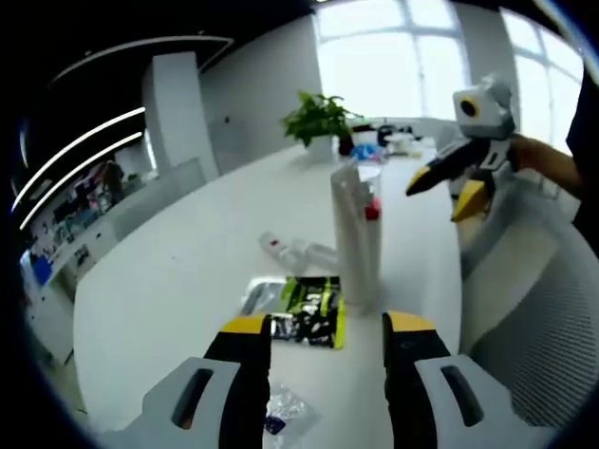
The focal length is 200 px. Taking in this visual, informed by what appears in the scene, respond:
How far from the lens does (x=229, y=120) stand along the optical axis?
2.705m

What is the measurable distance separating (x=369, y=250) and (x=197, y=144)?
2.850 meters

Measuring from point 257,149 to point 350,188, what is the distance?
2.920 m

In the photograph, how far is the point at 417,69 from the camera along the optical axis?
4.479 ft

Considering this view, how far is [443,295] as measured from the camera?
0.213 m

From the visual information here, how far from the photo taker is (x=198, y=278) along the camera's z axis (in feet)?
1.174

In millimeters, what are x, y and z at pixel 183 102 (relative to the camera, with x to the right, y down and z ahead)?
(-1558, -1585, 1951)

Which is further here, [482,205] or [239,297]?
[239,297]

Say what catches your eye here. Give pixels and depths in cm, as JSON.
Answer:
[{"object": "potted plant", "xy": [319, 119], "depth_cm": 85.2}, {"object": "black-and-green sachet", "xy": [309, 308], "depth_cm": 25.4}, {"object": "tall white tube", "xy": [350, 233], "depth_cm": 16.5}, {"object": "silver packet", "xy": [260, 297], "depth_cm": 28.9}, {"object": "red collar", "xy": [374, 211], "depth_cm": 20.1}, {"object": "white table", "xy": [185, 281], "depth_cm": 35.7}]

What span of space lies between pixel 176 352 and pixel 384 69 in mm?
2514

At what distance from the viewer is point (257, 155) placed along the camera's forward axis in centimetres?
284.2

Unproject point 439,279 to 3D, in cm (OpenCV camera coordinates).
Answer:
(20.5, 8.2, 23.8)

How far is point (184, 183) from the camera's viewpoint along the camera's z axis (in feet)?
5.446

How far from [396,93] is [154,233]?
234.4cm

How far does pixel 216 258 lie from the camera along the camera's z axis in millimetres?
405

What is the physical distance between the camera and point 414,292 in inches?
9.23

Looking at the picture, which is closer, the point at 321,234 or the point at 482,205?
the point at 482,205
